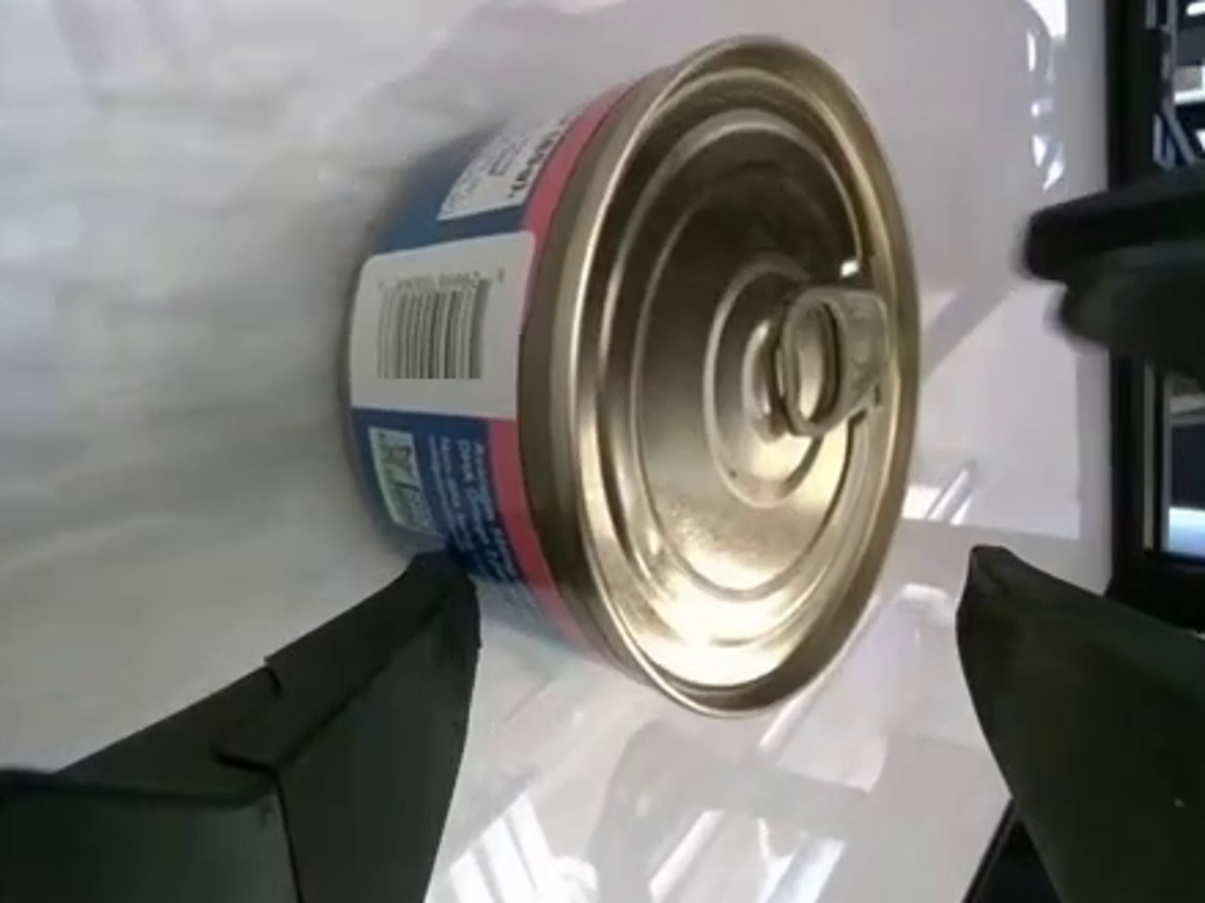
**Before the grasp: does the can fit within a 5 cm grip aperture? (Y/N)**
N

